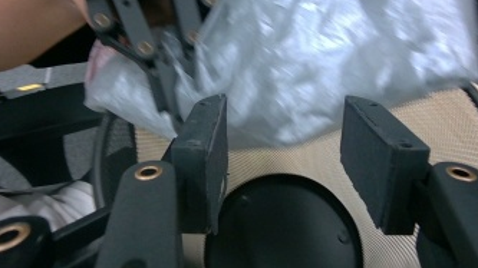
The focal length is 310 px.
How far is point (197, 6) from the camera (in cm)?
16.6
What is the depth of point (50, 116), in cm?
45.4
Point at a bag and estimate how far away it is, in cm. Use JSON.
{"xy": [327, 35], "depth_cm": 13.1}
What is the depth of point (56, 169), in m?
0.535
